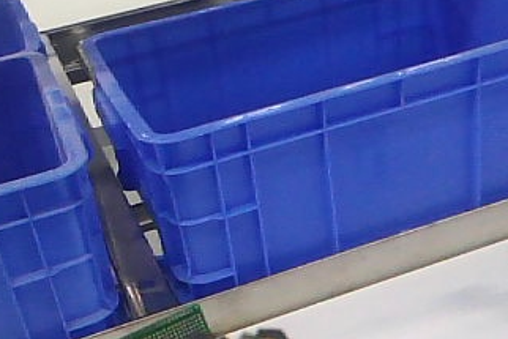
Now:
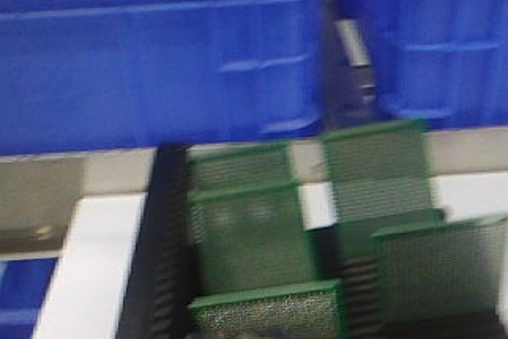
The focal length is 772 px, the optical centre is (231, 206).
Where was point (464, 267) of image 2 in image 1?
out of view
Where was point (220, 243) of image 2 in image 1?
out of view
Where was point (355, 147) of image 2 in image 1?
out of view
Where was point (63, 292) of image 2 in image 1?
out of view
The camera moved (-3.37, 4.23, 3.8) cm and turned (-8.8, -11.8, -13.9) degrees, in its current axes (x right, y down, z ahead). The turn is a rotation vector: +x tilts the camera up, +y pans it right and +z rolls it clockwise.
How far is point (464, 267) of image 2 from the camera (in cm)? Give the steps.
Match in image 1: out of view, so can't triangulate
Depth by eye ≈ 36.7 cm
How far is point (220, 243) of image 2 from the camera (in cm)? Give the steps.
Match in image 1: out of view, so can't triangulate
Depth by eye ≈ 40.8 cm
